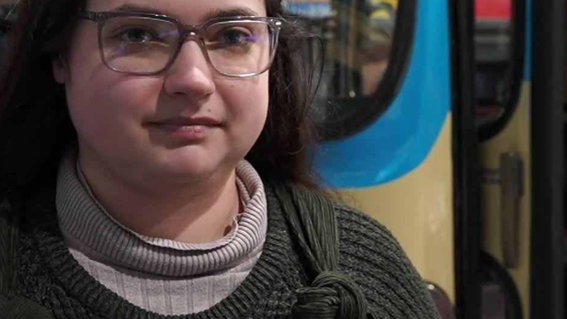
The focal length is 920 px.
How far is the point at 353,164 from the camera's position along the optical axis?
235cm

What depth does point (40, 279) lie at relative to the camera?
1147 millimetres

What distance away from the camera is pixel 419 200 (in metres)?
2.33

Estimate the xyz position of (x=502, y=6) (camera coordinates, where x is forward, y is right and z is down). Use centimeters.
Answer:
(284, 67, -47)

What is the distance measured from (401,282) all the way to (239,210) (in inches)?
10.2

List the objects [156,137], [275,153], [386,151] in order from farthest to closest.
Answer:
[386,151]
[275,153]
[156,137]

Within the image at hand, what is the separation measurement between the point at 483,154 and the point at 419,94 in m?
0.22

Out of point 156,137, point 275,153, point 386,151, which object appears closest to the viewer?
point 156,137

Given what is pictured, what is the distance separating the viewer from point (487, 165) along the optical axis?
2343mm

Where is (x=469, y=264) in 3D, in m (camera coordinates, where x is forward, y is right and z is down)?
(2.33, 0.47, 0.27)

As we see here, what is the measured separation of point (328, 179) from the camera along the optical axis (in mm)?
2320

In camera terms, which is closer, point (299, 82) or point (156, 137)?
point (156, 137)

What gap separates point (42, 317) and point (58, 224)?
164 mm

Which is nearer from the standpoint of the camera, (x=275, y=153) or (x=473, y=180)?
(x=275, y=153)

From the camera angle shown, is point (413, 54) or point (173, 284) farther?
point (413, 54)

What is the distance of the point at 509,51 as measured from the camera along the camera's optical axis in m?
2.32

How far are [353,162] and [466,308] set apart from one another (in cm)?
47

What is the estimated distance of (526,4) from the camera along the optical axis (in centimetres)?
221

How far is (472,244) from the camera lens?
2.33 metres

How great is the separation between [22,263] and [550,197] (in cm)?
138

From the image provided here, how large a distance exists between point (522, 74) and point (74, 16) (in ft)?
4.55

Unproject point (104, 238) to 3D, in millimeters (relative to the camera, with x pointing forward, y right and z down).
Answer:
(1154, -223, 98)

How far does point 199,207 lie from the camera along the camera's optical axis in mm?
1188
